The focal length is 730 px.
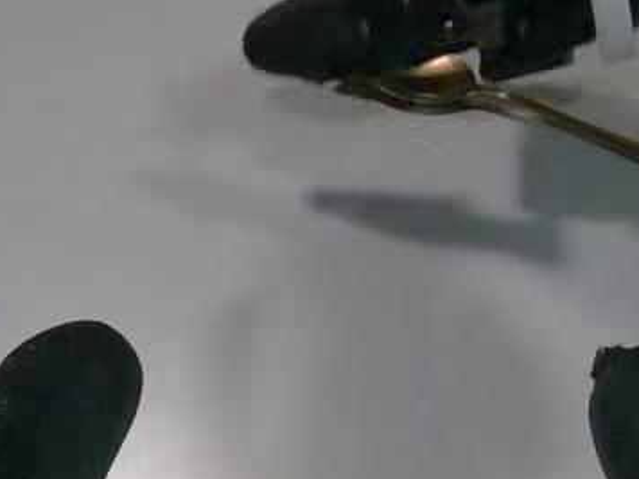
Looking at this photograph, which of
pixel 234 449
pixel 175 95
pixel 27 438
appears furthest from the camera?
pixel 175 95

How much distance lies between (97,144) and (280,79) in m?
0.091

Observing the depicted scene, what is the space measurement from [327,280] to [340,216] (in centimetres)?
3.2

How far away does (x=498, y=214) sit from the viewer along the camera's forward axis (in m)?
0.291

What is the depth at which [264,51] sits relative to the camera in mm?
261

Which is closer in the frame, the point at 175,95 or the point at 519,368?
the point at 519,368

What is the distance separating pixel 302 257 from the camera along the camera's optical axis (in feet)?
0.937

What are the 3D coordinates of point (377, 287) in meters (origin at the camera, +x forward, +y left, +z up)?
(0.273, -0.022, -0.018)

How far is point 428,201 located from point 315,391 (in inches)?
3.77

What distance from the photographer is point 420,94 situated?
1.086 ft

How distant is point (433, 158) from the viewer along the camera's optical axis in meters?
0.313

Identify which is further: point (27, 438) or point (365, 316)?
point (365, 316)

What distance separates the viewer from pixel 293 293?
0.274m

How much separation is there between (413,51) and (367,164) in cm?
8.2

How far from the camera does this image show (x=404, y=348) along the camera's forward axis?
0.837 feet

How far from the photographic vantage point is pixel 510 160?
30.8cm

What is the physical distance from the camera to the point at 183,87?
0.359 m

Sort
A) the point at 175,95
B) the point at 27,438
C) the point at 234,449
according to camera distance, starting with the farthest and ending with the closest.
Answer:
the point at 175,95 → the point at 234,449 → the point at 27,438

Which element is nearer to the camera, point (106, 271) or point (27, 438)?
point (27, 438)

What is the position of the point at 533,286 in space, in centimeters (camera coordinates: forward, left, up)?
(26.9, -7.8, -1.7)

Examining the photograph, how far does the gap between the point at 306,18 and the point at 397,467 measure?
0.488 feet

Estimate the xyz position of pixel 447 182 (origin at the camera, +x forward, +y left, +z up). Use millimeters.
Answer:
(304, -52, 23)
